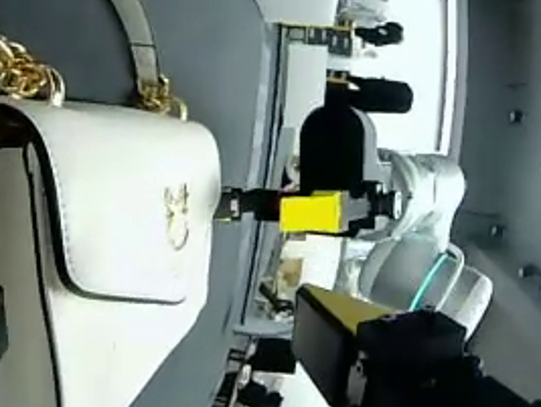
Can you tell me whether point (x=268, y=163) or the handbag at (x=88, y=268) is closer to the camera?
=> handbag at (x=88, y=268)
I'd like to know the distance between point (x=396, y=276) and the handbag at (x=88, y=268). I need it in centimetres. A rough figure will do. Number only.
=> 43
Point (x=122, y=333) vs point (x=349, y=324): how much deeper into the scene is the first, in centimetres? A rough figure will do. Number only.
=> 8
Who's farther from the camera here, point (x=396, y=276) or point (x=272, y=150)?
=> point (x=272, y=150)
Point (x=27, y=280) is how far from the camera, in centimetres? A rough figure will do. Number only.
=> 11
